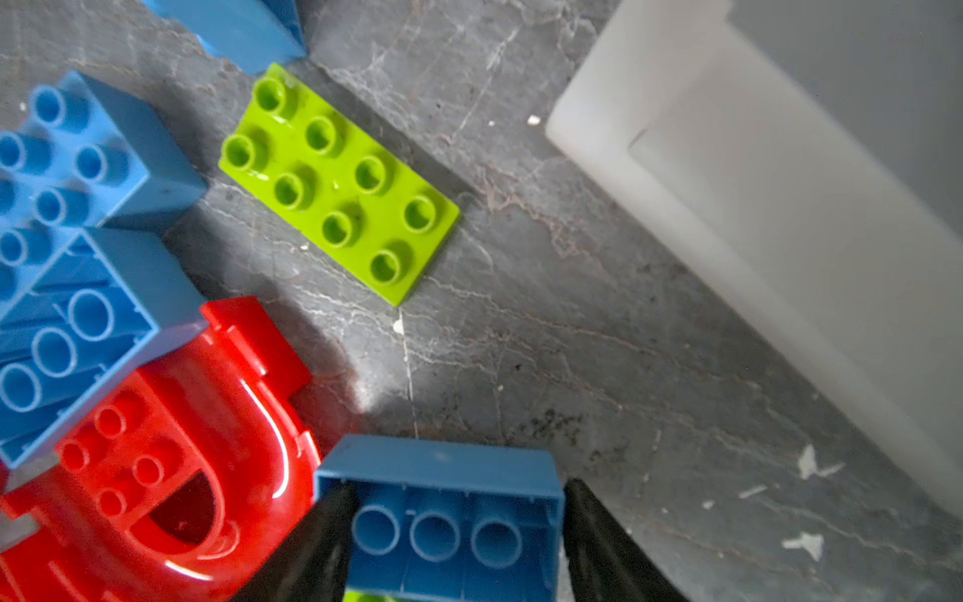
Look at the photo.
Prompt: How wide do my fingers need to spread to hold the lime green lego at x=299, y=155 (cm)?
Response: Around 3.1 cm.

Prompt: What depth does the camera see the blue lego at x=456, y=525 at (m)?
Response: Around 0.083 m.

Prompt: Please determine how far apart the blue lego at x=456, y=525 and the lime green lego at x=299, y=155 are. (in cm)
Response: Around 10.0 cm.

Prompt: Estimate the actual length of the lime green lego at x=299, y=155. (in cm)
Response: Around 6.4 cm.

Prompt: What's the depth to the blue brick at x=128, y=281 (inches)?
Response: Around 3.4 in.

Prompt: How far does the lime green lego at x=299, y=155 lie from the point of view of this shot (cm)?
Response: Around 9.2 cm.

